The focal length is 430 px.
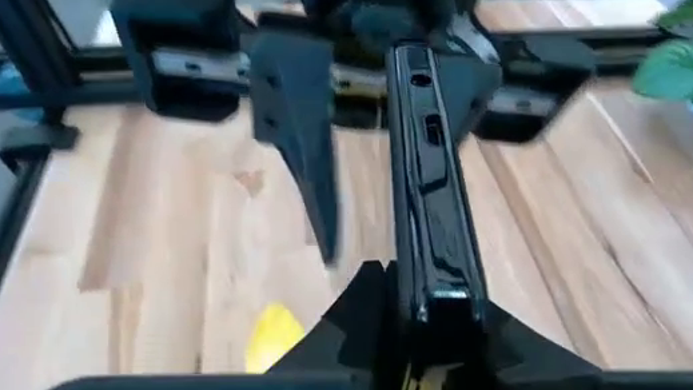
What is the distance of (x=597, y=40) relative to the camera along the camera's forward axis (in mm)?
514

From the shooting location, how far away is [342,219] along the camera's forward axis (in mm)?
353

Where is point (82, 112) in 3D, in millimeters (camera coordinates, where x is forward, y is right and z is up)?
(433, -256, 79)

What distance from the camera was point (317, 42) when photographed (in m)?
0.16

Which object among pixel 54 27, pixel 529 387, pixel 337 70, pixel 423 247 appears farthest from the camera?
pixel 54 27

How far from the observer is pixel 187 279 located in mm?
316

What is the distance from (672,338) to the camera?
29.0 centimetres

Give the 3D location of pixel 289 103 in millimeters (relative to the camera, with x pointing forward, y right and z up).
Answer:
(146, -19, 30)

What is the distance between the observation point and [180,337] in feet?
0.94

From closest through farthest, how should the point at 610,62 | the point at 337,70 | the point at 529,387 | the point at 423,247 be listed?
the point at 529,387, the point at 423,247, the point at 337,70, the point at 610,62

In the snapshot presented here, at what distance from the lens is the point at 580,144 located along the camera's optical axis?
0.42 metres

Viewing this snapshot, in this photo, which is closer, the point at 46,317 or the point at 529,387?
the point at 529,387

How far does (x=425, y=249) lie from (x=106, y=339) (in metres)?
0.29

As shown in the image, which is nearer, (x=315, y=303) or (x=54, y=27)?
(x=315, y=303)

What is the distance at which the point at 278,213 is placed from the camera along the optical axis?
0.36 m

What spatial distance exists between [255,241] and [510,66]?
231 millimetres

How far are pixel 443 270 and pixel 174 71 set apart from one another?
15.6cm

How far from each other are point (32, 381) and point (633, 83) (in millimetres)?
550

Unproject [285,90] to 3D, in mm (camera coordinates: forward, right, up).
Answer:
(149, -21, 35)

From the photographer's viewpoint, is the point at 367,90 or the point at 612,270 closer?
the point at 367,90

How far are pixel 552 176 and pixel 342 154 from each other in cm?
19.4

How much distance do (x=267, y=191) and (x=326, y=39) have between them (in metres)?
0.21

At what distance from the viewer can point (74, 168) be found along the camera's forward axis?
15.16 inches
